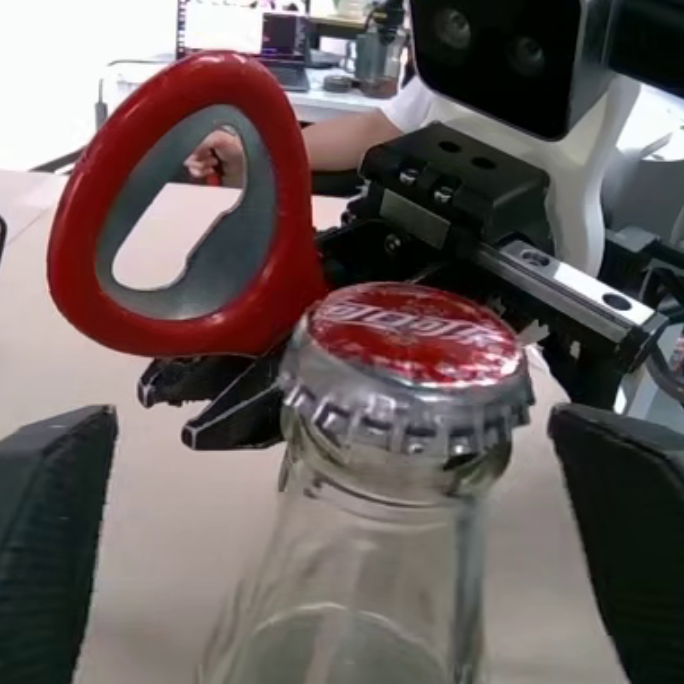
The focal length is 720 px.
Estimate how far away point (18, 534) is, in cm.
6.6
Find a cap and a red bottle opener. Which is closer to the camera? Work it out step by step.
Cap: pixel (408, 368), depth ≈ 10.0 cm
Red bottle opener: pixel (248, 282), depth ≈ 13.8 cm
Comparison: 10.0 < 13.8
Closer to the camera: cap
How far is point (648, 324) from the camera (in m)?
0.14
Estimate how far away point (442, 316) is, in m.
0.11
